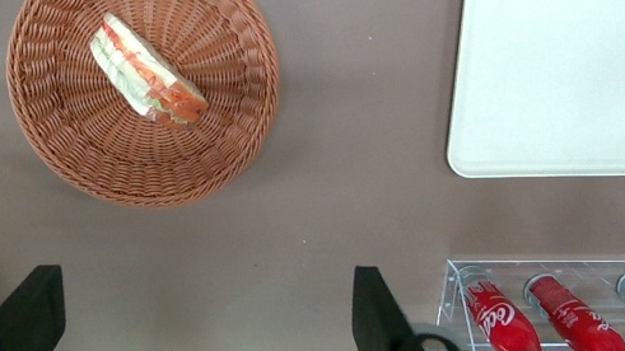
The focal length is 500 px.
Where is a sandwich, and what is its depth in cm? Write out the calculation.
Position in the image: (147, 70)
Endpoints: (124, 97), (161, 56)
Span in pixels = √((161 - 124)² + (97 - 56)²) = 55 px
Physical span ≈ 5.5 cm
Depth = focal length · physical span / span in pixels = 500 · 5.5 / 55 = 50.0 cm
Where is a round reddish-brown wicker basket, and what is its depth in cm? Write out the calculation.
Position in the image: (54, 143)
Endpoints: (7, 74), (279, 74)
Span in pixels = 279 - 7 = 272 px
Physical span ≈ 29.2 cm
Depth = focal length · physical span / span in pixels = 500 · 29.2 / 272 = 53.7 cm
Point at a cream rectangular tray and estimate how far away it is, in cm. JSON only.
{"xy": [550, 65], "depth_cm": 59.1}
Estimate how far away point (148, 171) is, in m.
0.59
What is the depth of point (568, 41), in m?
0.58
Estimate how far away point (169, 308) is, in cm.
67.5
